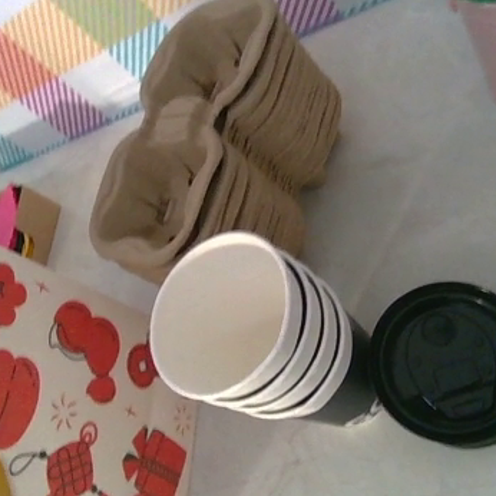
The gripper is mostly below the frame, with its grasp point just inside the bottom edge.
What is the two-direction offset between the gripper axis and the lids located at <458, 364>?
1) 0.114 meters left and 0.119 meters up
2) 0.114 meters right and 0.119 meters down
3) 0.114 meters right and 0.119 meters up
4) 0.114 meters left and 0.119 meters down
2
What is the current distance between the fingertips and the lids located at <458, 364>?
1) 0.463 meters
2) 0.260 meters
2
